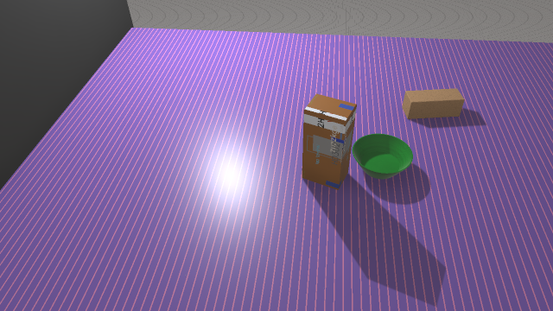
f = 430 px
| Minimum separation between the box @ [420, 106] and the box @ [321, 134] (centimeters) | 19 |
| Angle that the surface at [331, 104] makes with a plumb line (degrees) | 90 |
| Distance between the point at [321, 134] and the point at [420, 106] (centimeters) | 27 |
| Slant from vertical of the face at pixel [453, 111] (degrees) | 0 |
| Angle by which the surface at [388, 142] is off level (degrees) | 59 |
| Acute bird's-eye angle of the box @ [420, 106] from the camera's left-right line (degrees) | 3 |
